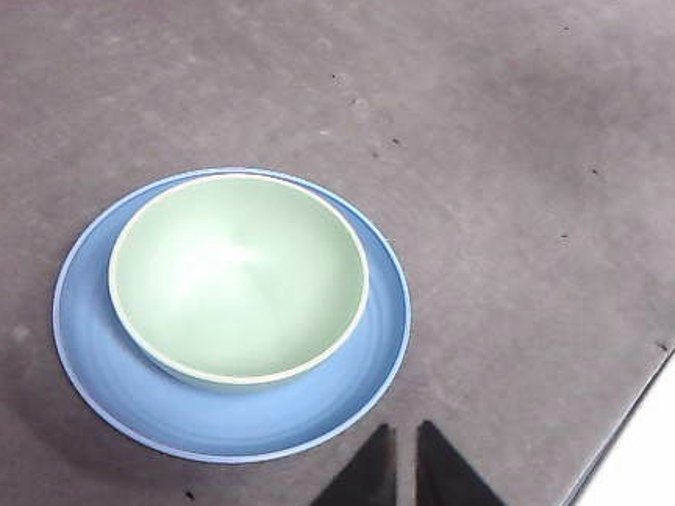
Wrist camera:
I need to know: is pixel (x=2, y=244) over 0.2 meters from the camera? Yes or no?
Yes.
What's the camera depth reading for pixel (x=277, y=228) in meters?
Roughly 0.476 meters.
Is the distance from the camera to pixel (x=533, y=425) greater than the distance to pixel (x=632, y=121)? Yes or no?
No.
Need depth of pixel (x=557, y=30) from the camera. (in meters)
Roughly 0.674 meters.
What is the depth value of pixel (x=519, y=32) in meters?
Roughly 0.664 meters.
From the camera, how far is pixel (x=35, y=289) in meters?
Roughly 0.440 meters.
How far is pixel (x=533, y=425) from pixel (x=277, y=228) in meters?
Roughly 0.208 meters.
